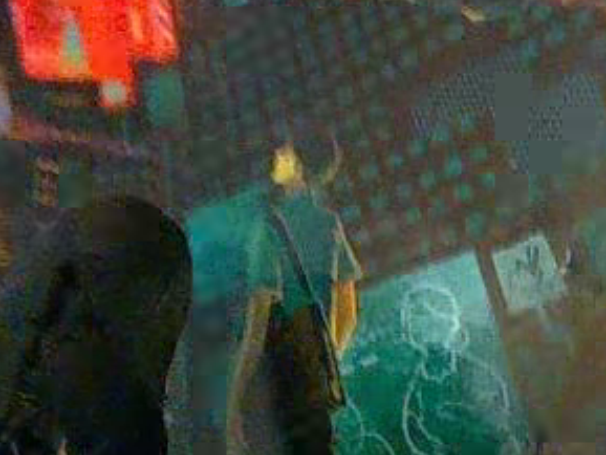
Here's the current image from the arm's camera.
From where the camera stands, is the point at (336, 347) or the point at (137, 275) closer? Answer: the point at (137, 275)
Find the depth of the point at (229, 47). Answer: approx. 12.5 cm
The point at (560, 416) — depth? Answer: approx. 9.6 cm
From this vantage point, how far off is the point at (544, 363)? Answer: approx. 9.8 cm
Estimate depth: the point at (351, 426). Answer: approx. 10.6 cm
